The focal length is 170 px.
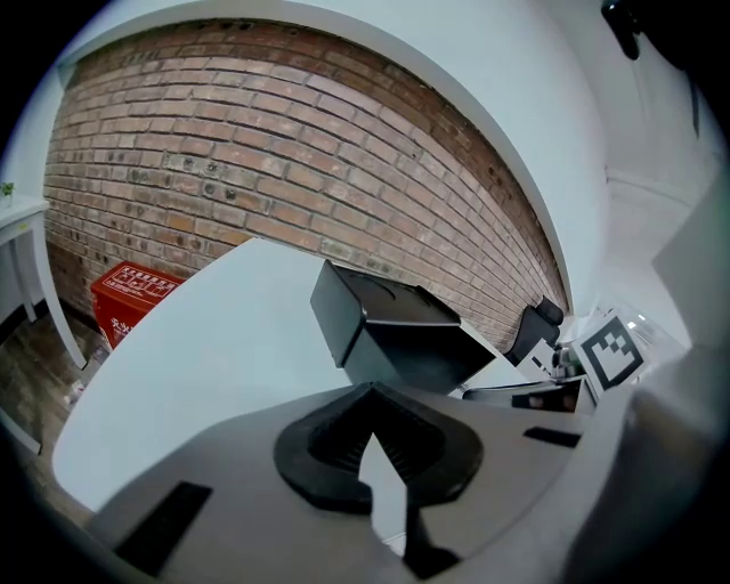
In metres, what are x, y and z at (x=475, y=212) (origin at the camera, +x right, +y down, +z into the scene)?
(0.454, -0.345, 0.615)

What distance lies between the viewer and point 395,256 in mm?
616

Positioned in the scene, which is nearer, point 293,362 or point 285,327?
point 293,362

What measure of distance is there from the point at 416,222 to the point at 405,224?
46 millimetres

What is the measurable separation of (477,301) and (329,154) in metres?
0.975

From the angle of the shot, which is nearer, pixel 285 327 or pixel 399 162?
pixel 285 327

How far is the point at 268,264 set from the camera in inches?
13.48

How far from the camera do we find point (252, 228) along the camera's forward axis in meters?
0.442

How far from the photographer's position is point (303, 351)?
187 mm

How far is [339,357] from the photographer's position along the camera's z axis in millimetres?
182

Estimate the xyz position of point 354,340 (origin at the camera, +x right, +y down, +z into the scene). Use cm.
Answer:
(-1.3, 4.7, 17.0)

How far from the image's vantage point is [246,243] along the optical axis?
1.272 feet

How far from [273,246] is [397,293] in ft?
1.243

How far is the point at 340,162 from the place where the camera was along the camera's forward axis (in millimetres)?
426

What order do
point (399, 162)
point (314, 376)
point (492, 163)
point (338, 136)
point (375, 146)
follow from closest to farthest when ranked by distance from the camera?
point (314, 376) < point (338, 136) < point (375, 146) < point (399, 162) < point (492, 163)

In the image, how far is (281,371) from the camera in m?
0.151

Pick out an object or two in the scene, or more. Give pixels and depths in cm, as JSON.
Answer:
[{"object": "box", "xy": [365, 308], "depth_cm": 16.6}]

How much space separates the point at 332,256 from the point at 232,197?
35.9 centimetres
